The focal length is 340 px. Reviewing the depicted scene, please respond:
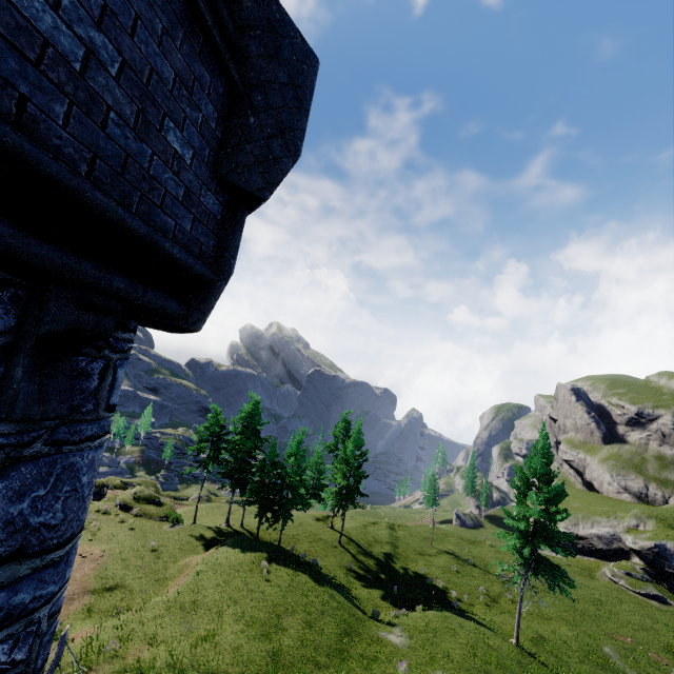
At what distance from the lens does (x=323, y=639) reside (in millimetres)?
19219

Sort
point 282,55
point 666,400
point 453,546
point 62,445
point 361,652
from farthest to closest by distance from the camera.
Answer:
1. point 666,400
2. point 453,546
3. point 361,652
4. point 282,55
5. point 62,445

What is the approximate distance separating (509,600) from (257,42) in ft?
141

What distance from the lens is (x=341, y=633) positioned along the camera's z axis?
1964cm

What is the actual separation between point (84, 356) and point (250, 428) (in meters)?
35.8

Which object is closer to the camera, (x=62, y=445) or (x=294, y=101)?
(x=62, y=445)

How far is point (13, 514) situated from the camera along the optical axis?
221 cm

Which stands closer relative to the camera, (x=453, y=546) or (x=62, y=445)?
(x=62, y=445)

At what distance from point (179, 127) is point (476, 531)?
85.4 m

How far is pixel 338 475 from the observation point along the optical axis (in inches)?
1427

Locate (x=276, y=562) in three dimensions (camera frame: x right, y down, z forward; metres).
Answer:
(-4.68, 17.46, 26.05)

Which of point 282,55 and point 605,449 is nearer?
point 282,55

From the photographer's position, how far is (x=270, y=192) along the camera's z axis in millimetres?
3258

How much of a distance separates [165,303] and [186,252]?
46cm

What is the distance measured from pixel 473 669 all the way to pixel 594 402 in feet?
228

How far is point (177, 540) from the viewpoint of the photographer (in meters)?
30.1

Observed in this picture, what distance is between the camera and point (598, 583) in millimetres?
37688

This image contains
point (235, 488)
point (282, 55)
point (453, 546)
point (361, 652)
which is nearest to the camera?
point (282, 55)

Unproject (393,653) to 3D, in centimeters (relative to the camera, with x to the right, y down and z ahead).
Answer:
(329, 1850, 1970)

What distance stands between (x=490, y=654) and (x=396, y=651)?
6.13 meters

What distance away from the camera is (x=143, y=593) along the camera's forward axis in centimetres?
2283

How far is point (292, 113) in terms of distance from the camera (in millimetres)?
3396

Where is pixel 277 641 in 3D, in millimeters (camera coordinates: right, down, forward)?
(-3217, 16482, 18219)
